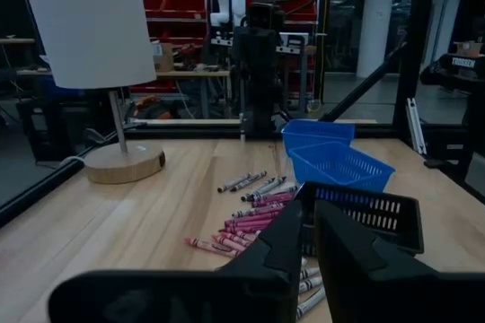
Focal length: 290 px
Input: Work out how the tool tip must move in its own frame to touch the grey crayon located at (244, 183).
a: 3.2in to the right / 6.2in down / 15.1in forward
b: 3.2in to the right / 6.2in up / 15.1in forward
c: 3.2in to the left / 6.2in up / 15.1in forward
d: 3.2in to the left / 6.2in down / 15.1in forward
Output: d: 3.2in to the left / 6.2in down / 15.1in forward
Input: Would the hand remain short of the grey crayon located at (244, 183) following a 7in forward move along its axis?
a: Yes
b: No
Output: a: Yes
